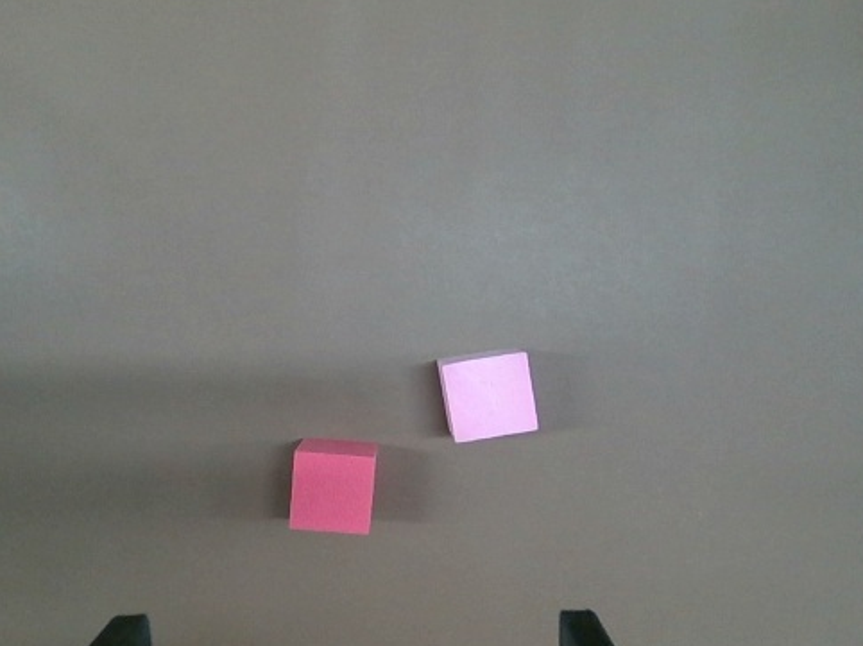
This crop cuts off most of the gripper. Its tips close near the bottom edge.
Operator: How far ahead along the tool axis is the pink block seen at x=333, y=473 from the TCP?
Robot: 0.345 meters
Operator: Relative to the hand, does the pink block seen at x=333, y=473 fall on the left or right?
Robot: left
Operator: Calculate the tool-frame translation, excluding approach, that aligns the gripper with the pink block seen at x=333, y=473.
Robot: left 0.037 meters and down 0.057 meters
